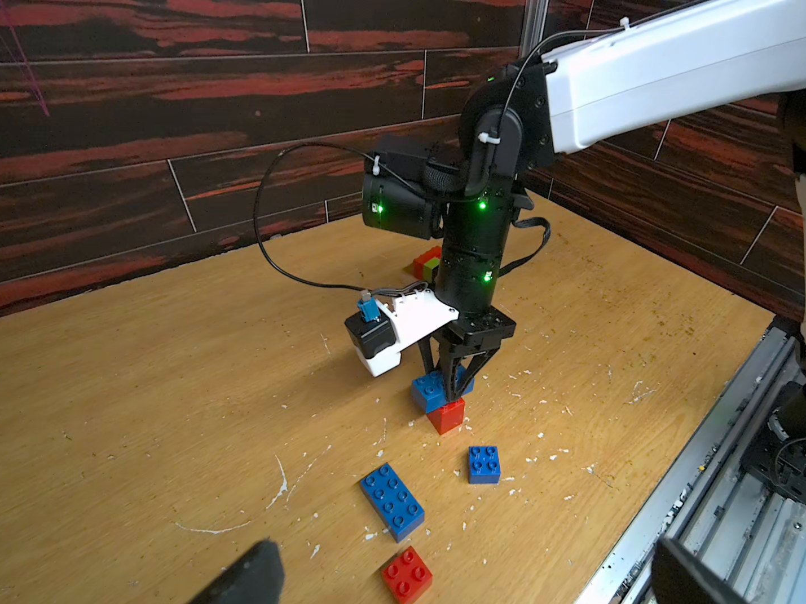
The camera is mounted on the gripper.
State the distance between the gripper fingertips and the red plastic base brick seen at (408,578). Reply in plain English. The straight-line distance between the gripper tips and the red plastic base brick seen at (408,578) is 26.4 cm.
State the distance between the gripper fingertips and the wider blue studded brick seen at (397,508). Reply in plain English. The straight-line distance between the gripper tips and the wider blue studded brick seen at (397,508) is 28.4 cm.
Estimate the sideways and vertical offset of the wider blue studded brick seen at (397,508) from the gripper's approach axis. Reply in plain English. Aligning the claw with the wider blue studded brick seen at (397,508) in the tool frame takes 5.7 cm to the left and 20.4 cm down.
